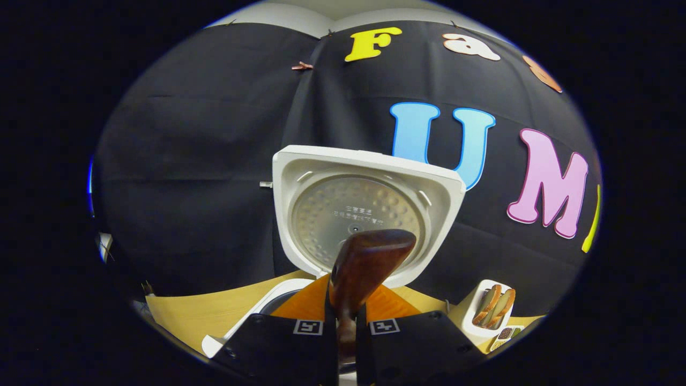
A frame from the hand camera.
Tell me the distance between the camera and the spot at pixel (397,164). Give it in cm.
That's 17.9 cm.
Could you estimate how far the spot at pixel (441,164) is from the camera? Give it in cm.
The camera is 44.4 cm from the spot at pixel (441,164).
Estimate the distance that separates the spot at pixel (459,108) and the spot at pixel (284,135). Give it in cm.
They're about 70.4 cm apart.
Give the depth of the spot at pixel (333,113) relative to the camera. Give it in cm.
The camera is 62.6 cm from the spot at pixel (333,113).
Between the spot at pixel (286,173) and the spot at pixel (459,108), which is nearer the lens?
The spot at pixel (286,173), I think.
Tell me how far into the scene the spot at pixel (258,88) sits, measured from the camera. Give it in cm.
It's 60.6 cm away.
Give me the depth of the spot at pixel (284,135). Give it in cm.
It's about 70.2 cm away.
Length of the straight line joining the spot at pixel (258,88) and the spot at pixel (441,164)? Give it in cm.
87.5 cm
